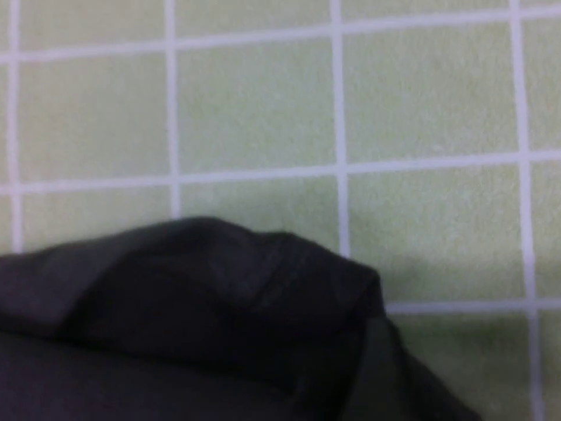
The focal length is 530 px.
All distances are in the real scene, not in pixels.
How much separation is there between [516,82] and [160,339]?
123 millimetres

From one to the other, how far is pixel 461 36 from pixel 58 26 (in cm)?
11.9

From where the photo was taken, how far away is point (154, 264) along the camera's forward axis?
15.2cm

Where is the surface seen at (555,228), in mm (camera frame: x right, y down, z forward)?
(74, 5, 140)

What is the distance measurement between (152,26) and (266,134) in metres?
0.047

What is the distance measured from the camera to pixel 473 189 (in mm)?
144

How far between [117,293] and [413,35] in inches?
4.36

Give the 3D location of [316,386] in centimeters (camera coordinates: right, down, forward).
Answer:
(1.0, 4.9, 14.5)

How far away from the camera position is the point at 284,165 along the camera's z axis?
0.501ft

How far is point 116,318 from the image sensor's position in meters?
0.154

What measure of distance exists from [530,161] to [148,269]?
11.0 centimetres

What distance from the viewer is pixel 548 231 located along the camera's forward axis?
0.461ft

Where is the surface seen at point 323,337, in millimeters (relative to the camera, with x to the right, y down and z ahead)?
(12, 36, 147)

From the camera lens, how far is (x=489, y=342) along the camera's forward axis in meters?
0.142

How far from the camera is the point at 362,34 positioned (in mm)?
151

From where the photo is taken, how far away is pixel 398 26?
0.149m

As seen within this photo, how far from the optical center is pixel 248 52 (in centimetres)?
15.6

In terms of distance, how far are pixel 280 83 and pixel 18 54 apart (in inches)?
3.19
